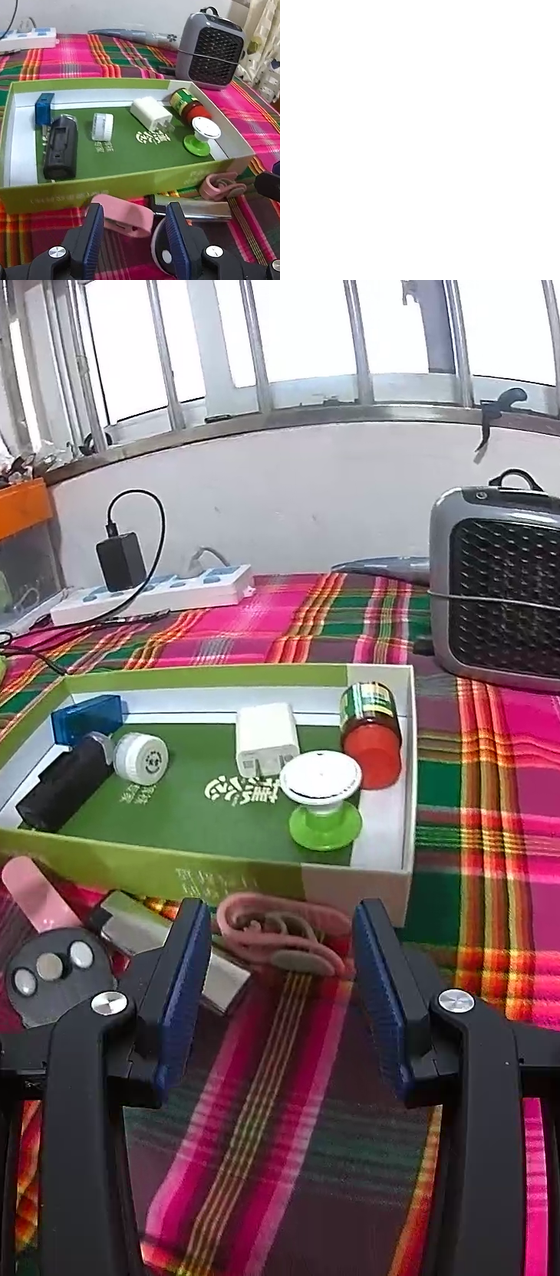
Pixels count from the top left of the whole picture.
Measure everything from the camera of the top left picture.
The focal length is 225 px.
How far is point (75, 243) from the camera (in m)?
0.08
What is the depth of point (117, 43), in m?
0.47
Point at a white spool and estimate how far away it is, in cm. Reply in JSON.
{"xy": [103, 125], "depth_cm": 21.0}
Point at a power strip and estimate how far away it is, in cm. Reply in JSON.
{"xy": [1, 46], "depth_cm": 34.6}
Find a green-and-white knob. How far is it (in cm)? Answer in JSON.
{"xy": [200, 136], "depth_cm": 23.0}
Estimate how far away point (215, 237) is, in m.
0.17
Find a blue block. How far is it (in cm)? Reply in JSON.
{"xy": [43, 109], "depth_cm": 19.4}
